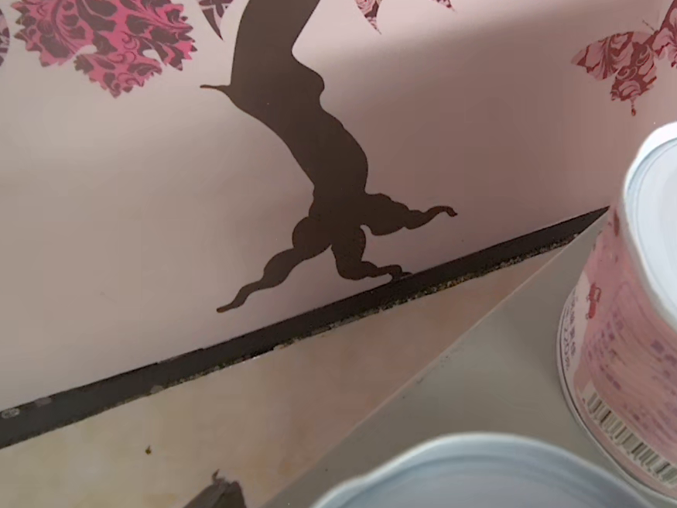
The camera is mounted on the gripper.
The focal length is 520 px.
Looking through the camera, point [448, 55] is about 0.41 m away.
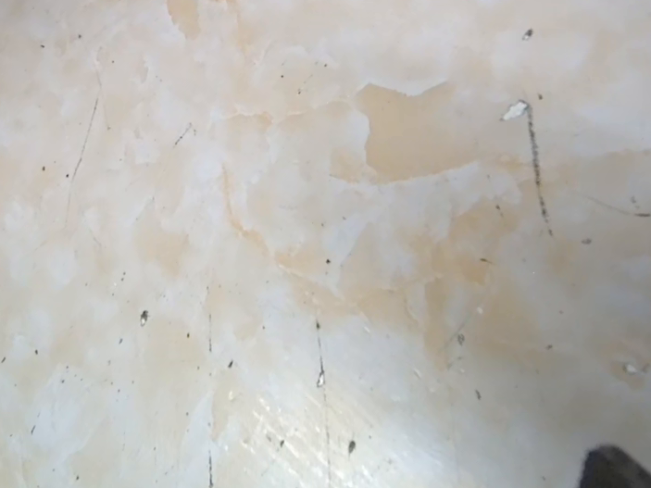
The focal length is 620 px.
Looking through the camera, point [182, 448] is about 0.22 m away.
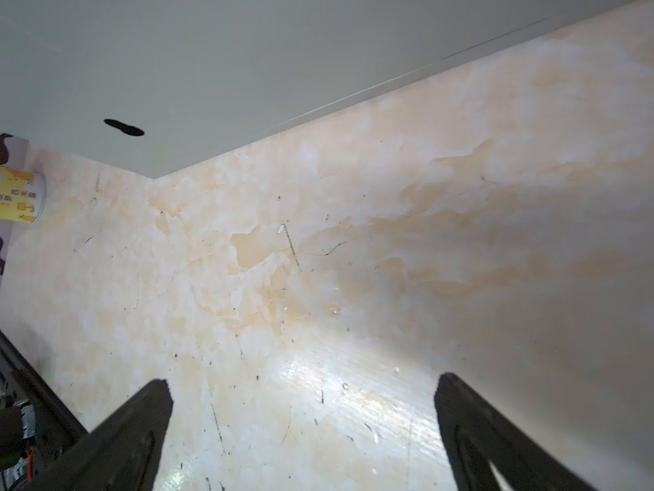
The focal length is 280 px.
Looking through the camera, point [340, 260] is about 0.17 m away.
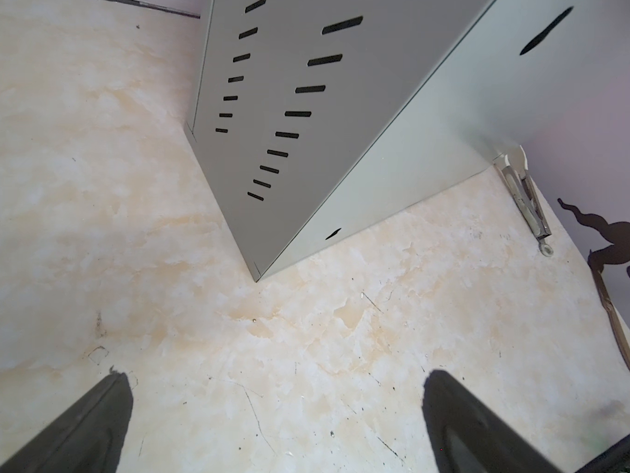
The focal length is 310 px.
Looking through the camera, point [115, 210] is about 0.30 m away.
